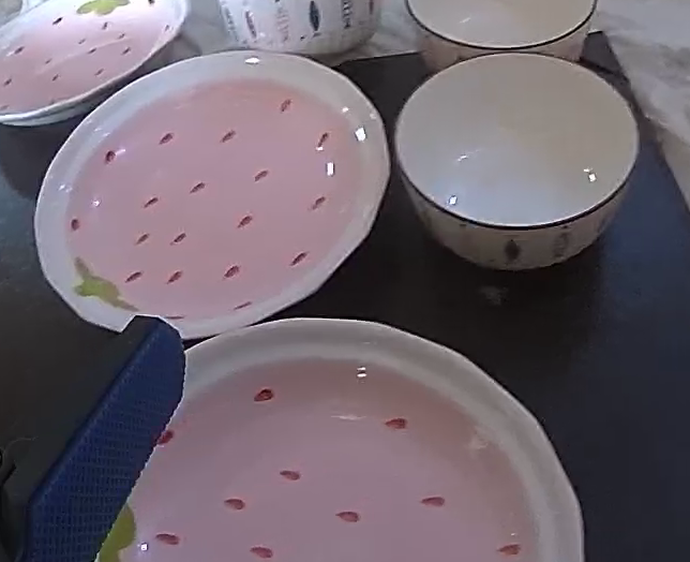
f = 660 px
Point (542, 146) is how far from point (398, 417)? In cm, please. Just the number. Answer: 15.0
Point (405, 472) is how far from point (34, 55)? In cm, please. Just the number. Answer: 44.2
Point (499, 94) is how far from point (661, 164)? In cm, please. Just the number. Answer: 10.4
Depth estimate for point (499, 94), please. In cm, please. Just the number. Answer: 31.6
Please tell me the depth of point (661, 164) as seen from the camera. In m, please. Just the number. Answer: 0.333
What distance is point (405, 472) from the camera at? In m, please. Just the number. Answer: 0.263
